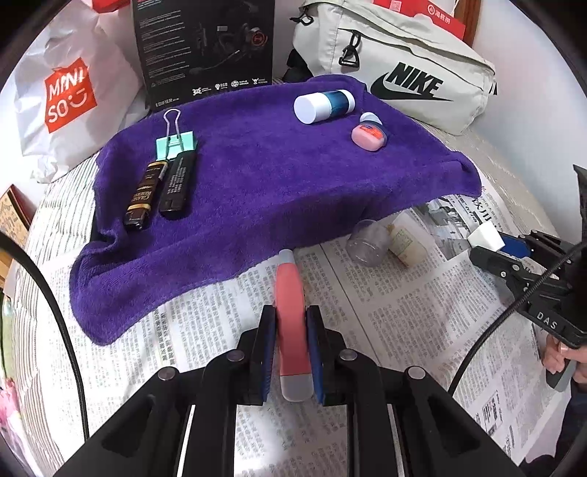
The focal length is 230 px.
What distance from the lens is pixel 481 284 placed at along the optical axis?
5.56 inches

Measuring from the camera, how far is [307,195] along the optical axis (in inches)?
4.97

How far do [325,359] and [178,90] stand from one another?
15.65 inches

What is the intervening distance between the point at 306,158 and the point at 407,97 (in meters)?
0.240

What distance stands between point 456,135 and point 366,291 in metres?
0.397

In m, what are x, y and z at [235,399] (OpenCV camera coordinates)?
(-0.019, 0.049, 0.064)

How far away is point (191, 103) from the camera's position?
0.662ft

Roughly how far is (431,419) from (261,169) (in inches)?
7.86

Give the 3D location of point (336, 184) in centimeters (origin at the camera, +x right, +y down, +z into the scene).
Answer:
(3.9, -5.9, 18.1)

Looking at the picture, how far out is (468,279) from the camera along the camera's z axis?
0.144 m

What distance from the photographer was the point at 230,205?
0.536ft

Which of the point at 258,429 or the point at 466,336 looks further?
the point at 466,336

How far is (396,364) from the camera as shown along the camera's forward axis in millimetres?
113

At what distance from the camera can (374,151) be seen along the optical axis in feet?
0.690

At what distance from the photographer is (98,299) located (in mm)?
92

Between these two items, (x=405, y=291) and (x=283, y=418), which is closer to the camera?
(x=283, y=418)

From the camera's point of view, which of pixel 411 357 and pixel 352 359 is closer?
pixel 352 359
